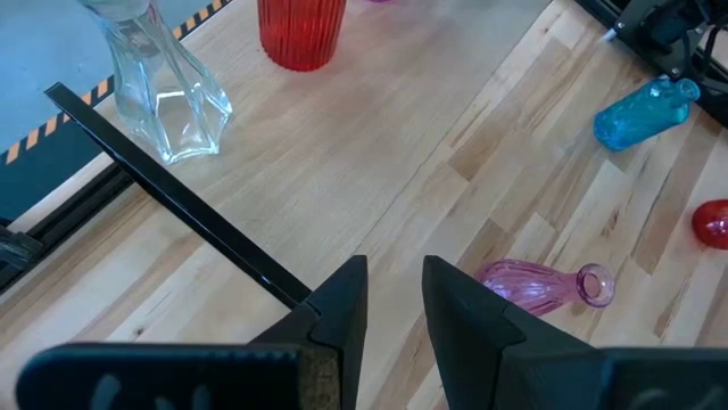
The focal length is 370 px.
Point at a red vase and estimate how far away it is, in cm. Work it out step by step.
Pixel: (303, 27)
Edges: (259, 35), (338, 35)
Span in the image = 338 − 259 = 79 px
Actual span ≈ 5.6 cm
Distance = focal length × actual span / span in the image = 370 × 5.6 / 79 = 26.2 cm
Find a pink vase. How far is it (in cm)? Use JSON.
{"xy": [546, 284], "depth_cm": 33.5}
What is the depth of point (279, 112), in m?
0.270
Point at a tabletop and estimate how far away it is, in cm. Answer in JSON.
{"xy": [637, 216], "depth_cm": 49.8}
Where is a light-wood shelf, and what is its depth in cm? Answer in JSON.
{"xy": [375, 148], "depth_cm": 28.0}
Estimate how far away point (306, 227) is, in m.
0.254
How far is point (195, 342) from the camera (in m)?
0.351
